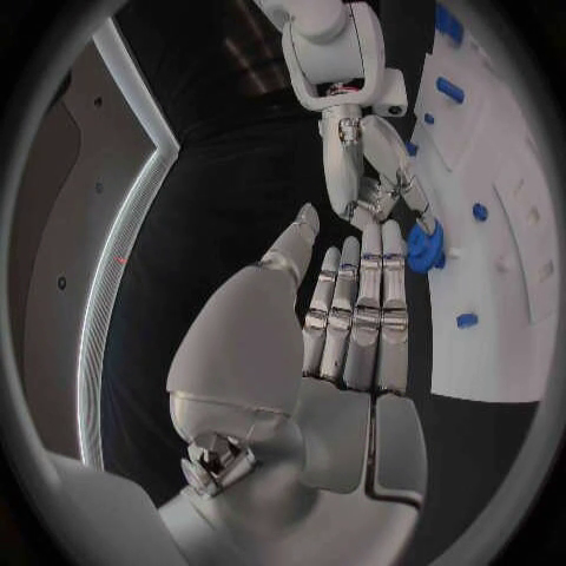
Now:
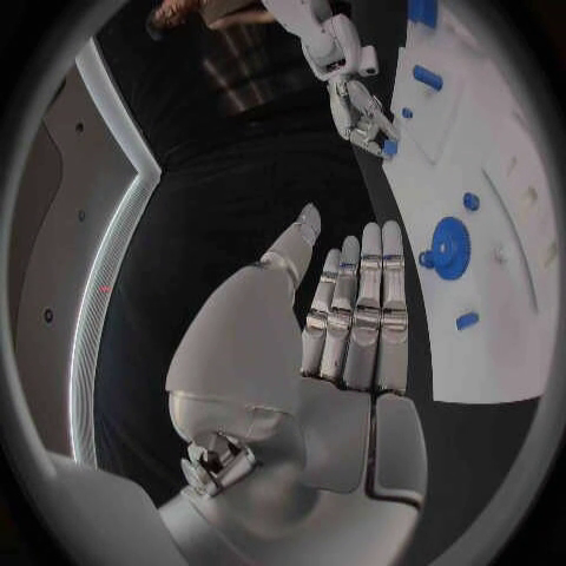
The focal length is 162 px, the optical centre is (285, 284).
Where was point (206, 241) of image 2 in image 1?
[223, 219]
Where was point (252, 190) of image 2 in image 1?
[271, 173]
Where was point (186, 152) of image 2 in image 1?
[205, 130]
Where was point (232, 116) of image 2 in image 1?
[253, 97]
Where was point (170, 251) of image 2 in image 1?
[186, 226]
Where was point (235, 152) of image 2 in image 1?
[255, 134]
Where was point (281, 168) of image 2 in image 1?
[300, 153]
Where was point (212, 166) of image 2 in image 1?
[231, 146]
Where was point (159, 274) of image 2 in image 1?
[175, 248]
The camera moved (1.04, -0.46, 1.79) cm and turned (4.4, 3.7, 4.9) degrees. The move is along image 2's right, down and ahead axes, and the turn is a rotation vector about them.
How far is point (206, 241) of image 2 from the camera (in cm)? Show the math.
Same point in image 1: (223, 219)
Lens distortion: too large to triangulate
Depth by eye ≈ 75.8 cm
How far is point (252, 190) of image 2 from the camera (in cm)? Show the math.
Same point in image 1: (271, 173)
Lens distortion: too large to triangulate
Depth by eye ≈ 85.6 cm
